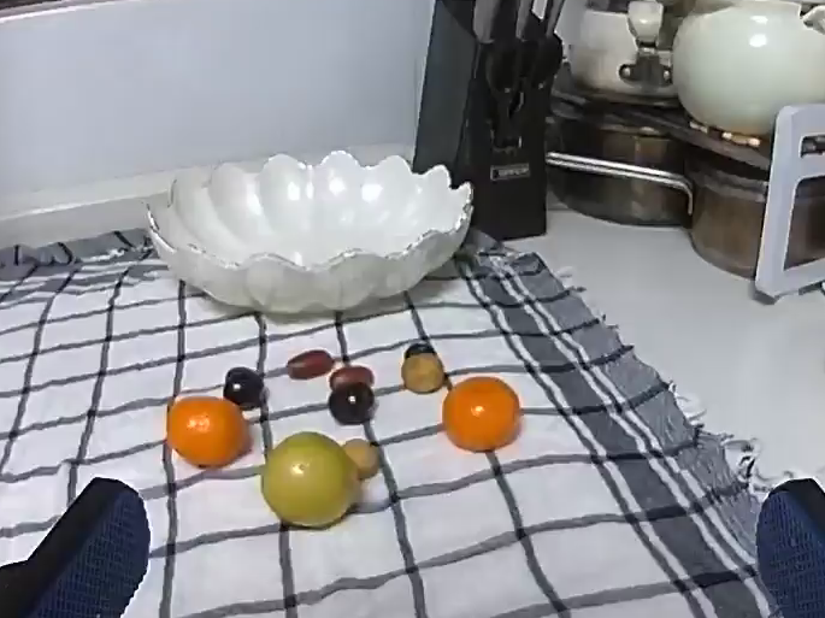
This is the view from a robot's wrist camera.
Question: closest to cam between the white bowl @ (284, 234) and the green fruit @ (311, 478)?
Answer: the green fruit

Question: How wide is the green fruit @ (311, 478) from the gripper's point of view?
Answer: 4.8 centimetres

